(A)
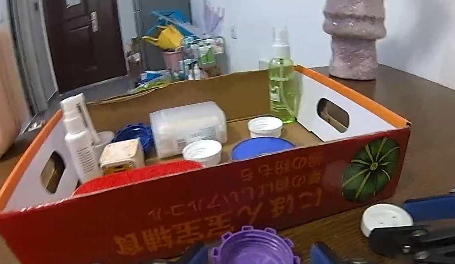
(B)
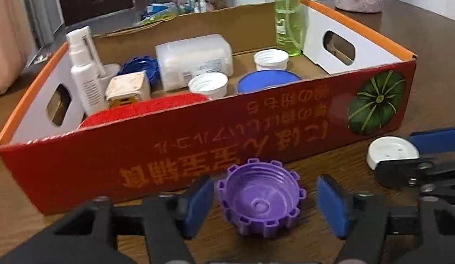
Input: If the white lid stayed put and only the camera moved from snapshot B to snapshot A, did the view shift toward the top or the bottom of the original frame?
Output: the top
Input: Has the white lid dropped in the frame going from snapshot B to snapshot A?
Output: yes
